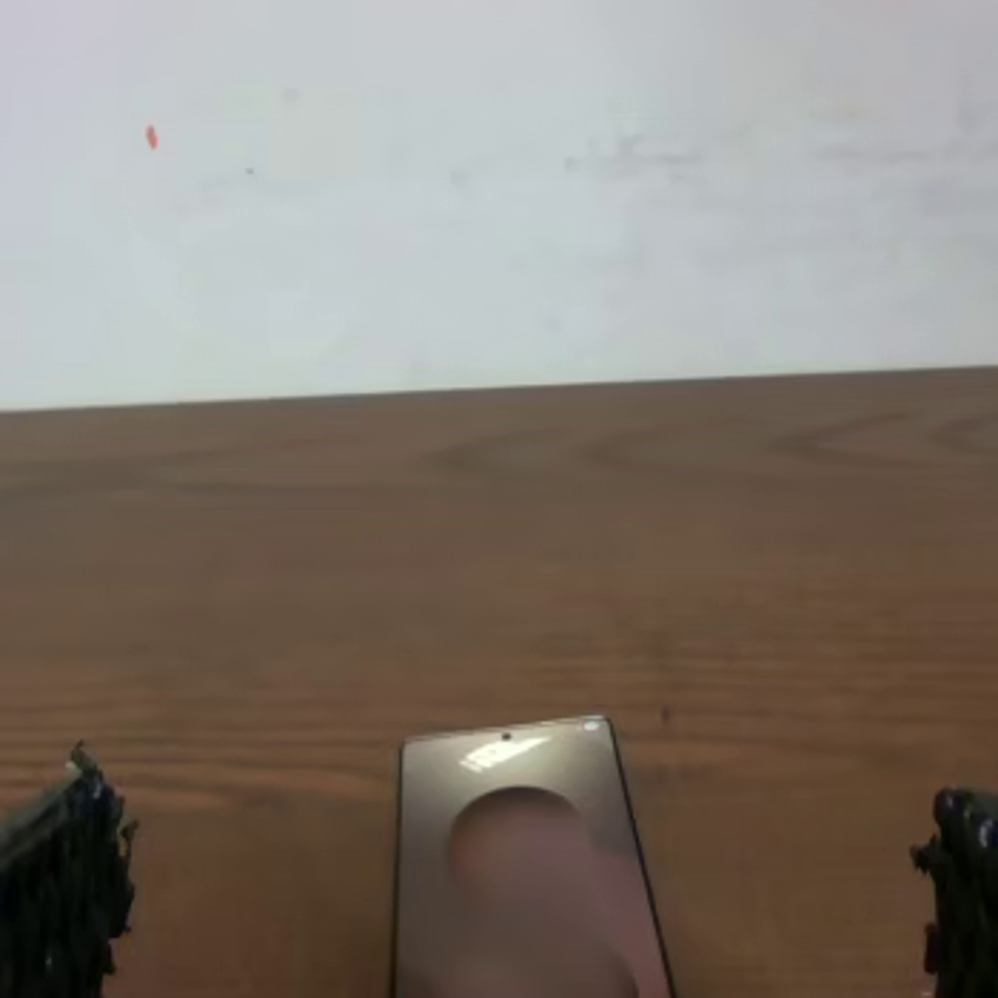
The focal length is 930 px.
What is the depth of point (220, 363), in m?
0.607
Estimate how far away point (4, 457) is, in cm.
55.3
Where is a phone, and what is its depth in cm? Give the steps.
Position in the image: (526, 948)
Endpoints: (397, 869), (645, 869)
Apparent span = 645 - 397 = 248 px
Actual span ≈ 7.9 cm
Distance from the camera = focal length * actual span / apparent span = 930 * 7.9 / 248 = 29.6 cm
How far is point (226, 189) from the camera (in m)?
0.554
